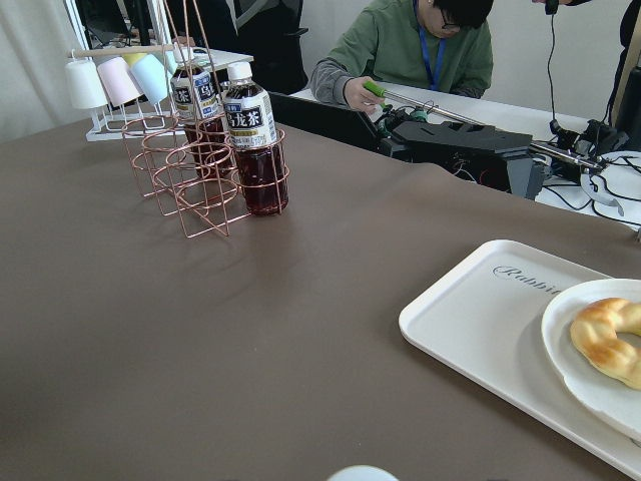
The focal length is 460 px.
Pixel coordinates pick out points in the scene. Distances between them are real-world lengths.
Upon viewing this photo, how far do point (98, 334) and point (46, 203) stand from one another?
386 millimetres

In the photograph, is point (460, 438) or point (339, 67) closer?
point (460, 438)

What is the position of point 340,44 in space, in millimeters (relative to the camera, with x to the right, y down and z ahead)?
(63, -671, 1598)

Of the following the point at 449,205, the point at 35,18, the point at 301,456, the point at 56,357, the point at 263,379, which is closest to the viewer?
the point at 301,456

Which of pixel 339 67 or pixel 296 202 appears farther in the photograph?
pixel 339 67

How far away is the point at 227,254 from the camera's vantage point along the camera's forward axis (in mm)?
617

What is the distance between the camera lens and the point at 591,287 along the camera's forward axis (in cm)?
48.1

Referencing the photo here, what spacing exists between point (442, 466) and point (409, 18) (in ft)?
5.13

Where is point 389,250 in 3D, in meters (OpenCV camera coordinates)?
(0.088, 0.014, 0.601)

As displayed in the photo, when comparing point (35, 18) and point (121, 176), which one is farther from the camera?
point (35, 18)

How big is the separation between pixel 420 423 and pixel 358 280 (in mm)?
200

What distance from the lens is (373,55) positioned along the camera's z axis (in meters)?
1.65

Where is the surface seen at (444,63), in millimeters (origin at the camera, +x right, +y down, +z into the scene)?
(444, -636, 1680)

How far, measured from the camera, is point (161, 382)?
444mm

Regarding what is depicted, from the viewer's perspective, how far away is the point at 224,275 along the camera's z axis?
22.80 inches

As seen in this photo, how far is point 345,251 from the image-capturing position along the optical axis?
60.6 cm

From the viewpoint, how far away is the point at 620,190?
2.944ft

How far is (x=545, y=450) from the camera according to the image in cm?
36.3

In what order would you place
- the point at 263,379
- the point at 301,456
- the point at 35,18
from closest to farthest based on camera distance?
1. the point at 301,456
2. the point at 263,379
3. the point at 35,18

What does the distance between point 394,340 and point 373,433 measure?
10.8cm

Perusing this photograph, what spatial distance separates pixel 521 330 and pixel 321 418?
223 millimetres

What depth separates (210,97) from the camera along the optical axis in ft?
2.42

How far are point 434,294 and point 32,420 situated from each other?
412 millimetres
